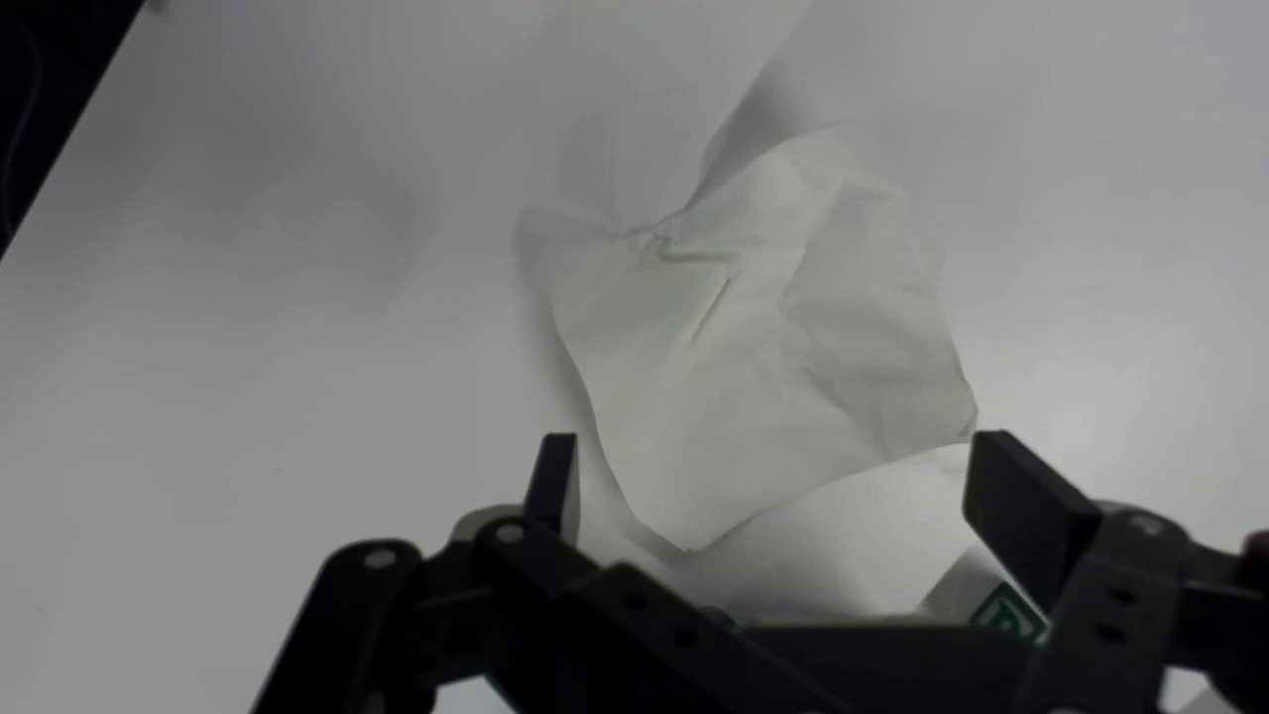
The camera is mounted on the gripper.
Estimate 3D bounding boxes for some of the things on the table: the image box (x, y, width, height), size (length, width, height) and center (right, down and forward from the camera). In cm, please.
1. crumpled white paper: [553, 130, 423, 420]; [11.7, 11.4, 1.7]; [4.0, 0.0, 23.8] cm

